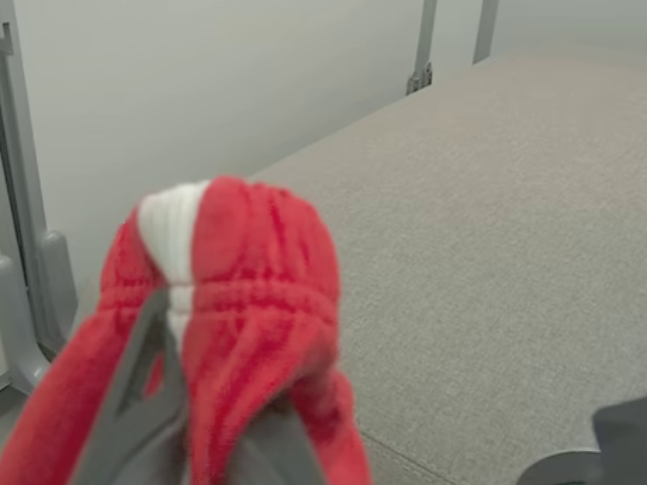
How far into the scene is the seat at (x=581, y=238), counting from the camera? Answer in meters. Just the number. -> 0.590
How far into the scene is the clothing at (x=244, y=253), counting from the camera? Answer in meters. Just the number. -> 0.079
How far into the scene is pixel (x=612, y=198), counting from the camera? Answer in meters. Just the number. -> 0.655
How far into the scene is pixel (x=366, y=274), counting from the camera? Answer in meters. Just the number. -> 0.539
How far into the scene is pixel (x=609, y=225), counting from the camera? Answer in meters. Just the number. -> 0.609
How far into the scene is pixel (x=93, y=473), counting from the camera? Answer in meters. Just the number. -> 0.065
